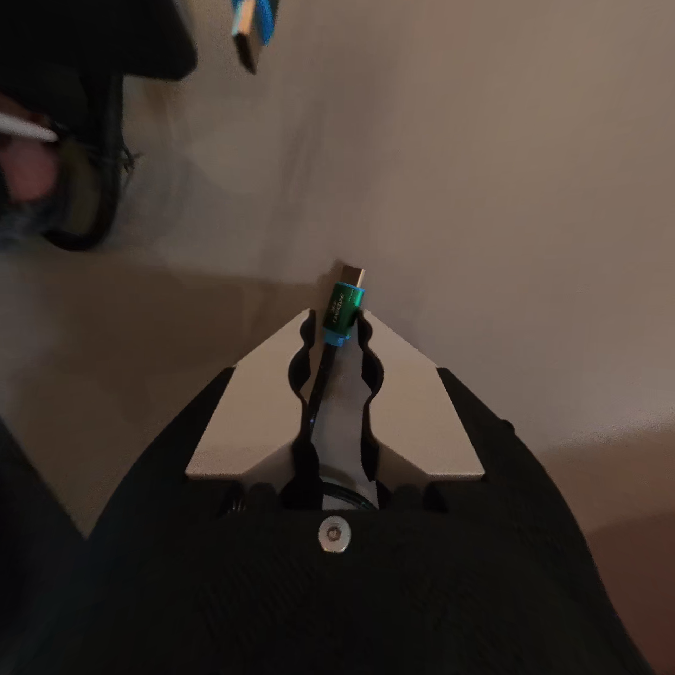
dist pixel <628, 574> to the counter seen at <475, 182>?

0.209 meters

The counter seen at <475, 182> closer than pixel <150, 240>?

yep

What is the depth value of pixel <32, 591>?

0.236 meters

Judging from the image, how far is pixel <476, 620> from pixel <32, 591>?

0.378 meters

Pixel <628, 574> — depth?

0.141 meters

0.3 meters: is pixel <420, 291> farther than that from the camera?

nope

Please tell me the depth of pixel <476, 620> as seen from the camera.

0.041 meters

